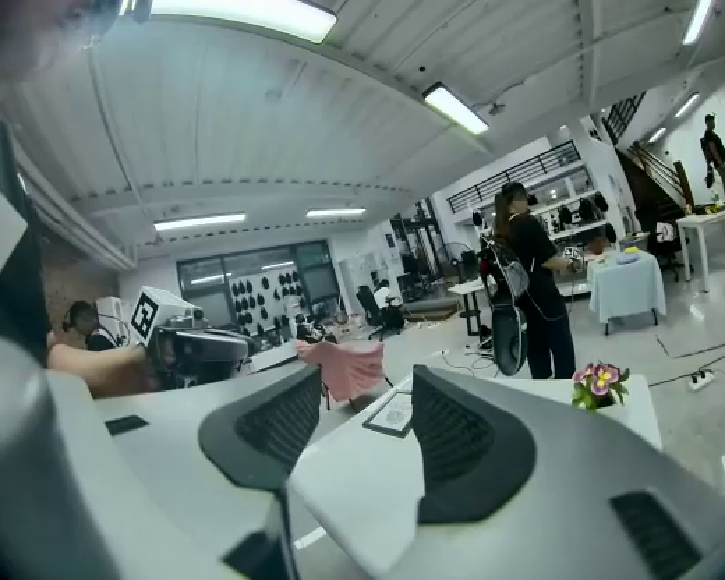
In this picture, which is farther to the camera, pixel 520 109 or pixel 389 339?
pixel 389 339

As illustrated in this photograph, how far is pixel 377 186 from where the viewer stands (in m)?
3.832

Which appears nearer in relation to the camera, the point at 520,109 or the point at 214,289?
the point at 520,109

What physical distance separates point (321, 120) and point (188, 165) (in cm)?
154.3

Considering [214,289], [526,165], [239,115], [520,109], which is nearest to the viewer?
[239,115]

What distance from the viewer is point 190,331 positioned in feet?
0.792

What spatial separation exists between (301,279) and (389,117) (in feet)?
12.880

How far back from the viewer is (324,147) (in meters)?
2.235

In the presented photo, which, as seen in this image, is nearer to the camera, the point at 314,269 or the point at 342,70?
the point at 342,70

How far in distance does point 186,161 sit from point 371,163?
2524 millimetres

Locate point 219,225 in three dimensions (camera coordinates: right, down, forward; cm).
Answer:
(-269.0, -114.8, 341.6)

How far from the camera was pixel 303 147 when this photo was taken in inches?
83.53

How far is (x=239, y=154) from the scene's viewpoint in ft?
6.143

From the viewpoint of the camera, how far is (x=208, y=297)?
12.650 ft

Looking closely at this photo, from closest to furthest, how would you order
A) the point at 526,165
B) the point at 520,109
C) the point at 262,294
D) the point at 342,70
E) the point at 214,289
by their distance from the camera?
1. the point at 342,70
2. the point at 520,109
3. the point at 214,289
4. the point at 262,294
5. the point at 526,165

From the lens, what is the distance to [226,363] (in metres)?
0.250

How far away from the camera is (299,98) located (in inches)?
54.83

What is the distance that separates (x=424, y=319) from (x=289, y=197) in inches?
140.92

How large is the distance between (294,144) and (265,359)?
3.963 meters

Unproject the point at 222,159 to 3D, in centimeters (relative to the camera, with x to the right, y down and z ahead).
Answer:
(-159.5, -140.9, 185.0)

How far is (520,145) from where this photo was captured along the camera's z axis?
2.627 meters

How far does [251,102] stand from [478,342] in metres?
3.615

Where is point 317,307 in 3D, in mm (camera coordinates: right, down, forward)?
(-1100, 432, 5099)
